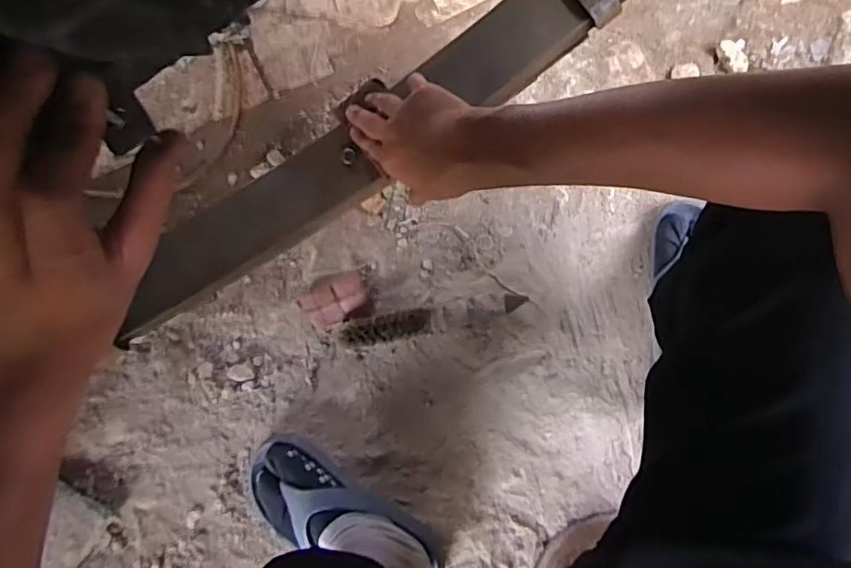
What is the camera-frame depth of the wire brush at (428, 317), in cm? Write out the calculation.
Edges: (339, 335), (529, 300)
Actual span parallel to the image plane ≈ 23.3 cm
Apparent span = sqrt((529 - 339)^2 + (335 - 300)^2) = 193 px
Focal length ≈ 590 px
Depth = focal length * actual span / apparent span = 590 * 23.3 / 193 = 71.2 cm
